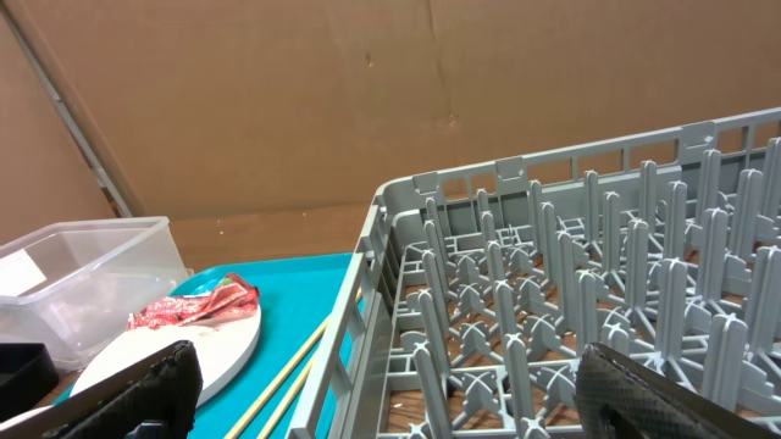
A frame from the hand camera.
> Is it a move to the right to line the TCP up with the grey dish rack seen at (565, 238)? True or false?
True.
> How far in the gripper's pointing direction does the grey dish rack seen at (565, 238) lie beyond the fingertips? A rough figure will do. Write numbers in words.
Nineteen centimetres.
